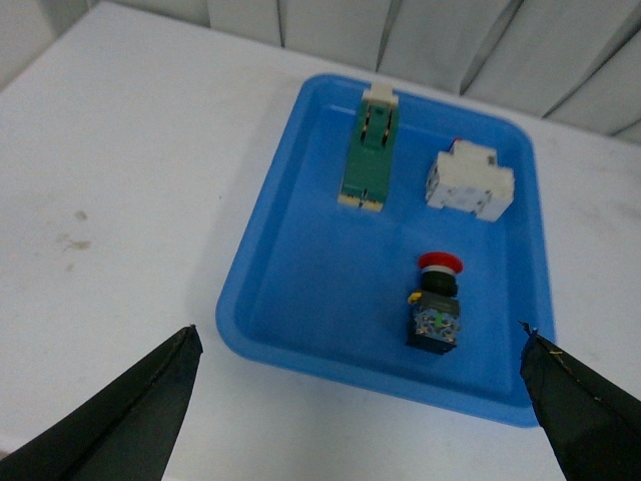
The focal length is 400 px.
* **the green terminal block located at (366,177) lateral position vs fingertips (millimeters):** 34 right
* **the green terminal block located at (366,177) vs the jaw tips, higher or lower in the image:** higher
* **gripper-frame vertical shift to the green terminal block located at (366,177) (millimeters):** 61 down
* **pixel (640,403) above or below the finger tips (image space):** below
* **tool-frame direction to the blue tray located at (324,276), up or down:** down
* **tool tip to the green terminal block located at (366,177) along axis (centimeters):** 27.6
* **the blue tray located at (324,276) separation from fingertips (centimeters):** 24.3
